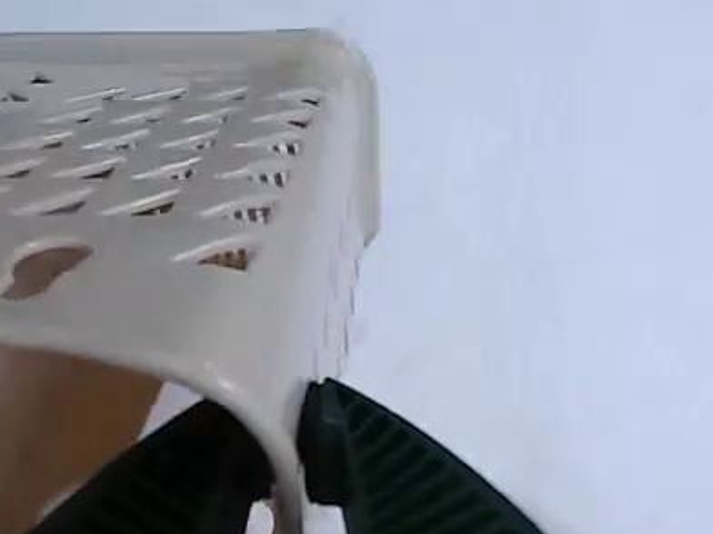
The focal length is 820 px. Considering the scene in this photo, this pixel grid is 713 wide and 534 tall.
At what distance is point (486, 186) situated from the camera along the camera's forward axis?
0.317m

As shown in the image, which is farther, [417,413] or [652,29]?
[652,29]

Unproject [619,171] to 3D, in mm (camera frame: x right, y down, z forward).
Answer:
(102, -37, 328)

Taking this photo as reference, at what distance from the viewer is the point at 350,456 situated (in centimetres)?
11.1

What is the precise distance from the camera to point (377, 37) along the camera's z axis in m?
0.335

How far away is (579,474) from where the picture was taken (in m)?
0.280

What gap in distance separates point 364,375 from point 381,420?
0.163 meters

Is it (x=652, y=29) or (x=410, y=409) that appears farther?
(x=652, y=29)

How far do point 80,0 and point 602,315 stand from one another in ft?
0.761

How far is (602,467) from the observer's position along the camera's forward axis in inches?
11.11

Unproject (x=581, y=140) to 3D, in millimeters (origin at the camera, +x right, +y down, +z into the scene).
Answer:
(88, -50, 331)

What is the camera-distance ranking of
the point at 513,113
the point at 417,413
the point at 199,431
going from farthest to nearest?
1. the point at 513,113
2. the point at 417,413
3. the point at 199,431

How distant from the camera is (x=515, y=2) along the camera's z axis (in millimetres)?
353

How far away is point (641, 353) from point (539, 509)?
0.228ft

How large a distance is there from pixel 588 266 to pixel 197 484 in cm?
23.3

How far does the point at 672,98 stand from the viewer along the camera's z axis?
0.345 meters

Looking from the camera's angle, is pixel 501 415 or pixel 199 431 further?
pixel 501 415

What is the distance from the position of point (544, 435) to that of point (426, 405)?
0.136 ft

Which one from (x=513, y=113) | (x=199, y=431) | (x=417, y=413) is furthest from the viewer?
(x=513, y=113)

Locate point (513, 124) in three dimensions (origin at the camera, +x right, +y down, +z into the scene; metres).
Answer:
(0.062, -0.056, 0.329)

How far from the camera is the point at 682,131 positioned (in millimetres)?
340

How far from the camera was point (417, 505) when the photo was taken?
10.0 centimetres

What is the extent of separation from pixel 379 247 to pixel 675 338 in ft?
0.367
